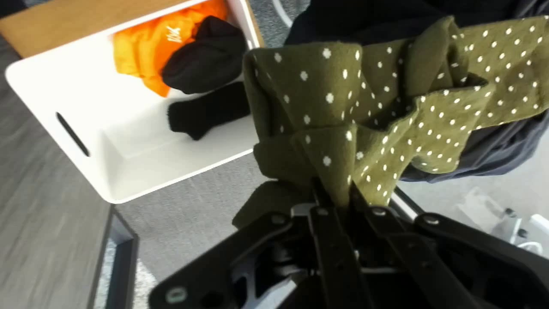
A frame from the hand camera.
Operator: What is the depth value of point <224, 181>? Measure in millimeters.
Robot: Looks like 1700mm.
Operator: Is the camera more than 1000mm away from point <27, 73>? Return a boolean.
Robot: False
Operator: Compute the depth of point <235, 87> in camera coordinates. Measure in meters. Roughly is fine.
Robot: Close to 0.71m.
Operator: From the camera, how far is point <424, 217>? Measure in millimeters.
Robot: Looks like 121mm.
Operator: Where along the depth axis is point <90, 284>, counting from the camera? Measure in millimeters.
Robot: About 940mm from the camera.
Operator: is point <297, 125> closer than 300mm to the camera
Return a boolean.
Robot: True
